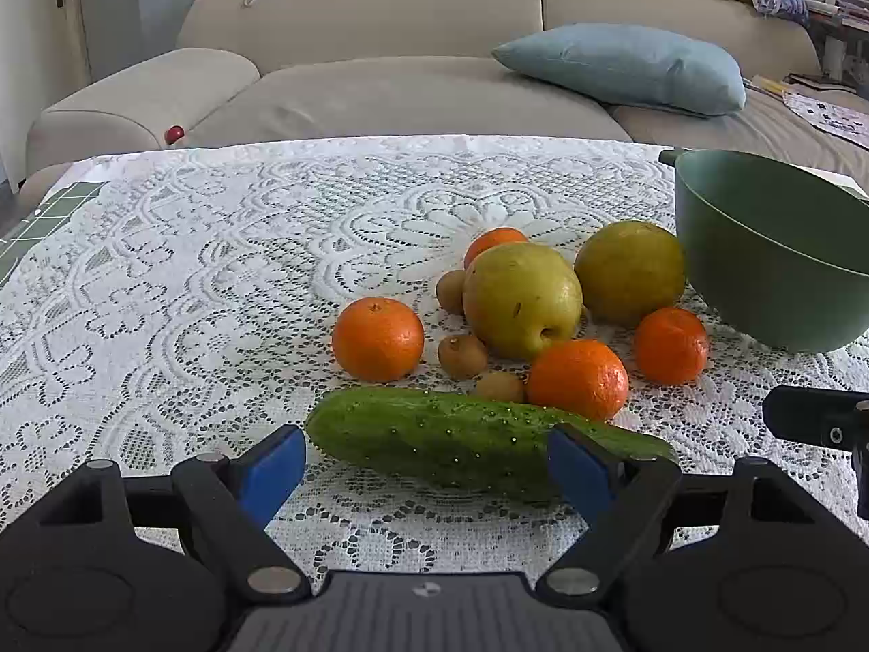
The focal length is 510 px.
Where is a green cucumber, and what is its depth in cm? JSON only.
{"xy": [464, 443], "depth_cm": 19.4}
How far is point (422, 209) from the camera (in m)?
0.436
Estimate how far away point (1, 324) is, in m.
0.307
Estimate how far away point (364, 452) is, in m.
0.203
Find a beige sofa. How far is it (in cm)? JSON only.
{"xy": [396, 34], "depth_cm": 116.0}
